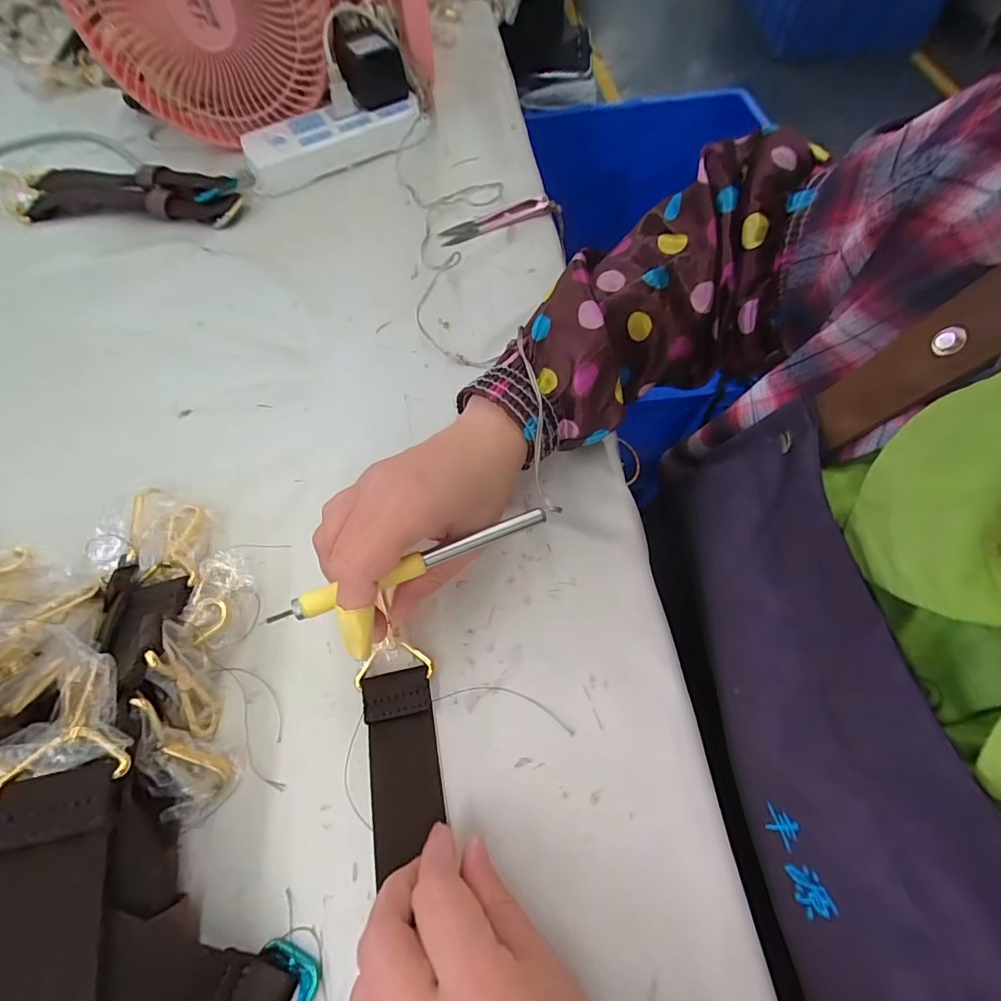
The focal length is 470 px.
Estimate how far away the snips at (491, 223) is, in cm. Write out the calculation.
Edge pixels: (437, 238), (556, 204)
Real size ≈ 11.2 cm
Size in the image = √((556 - 437)² + (238 - 204)²) = 124 px
Distance from the camera = focal length × real size / size in the image = 470 × 11.2 / 124 = 42.5 cm
